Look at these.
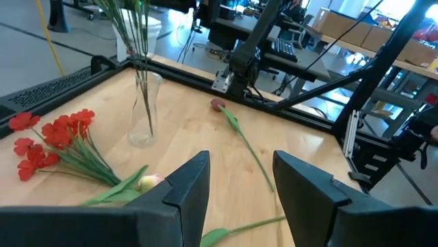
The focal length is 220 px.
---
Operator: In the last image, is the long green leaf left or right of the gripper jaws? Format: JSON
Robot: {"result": "left"}
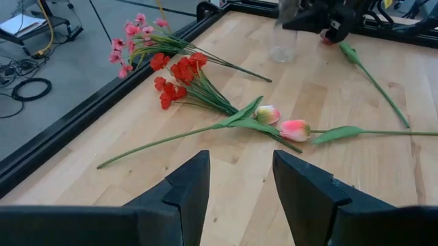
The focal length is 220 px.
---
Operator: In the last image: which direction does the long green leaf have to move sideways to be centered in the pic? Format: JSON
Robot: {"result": "left"}
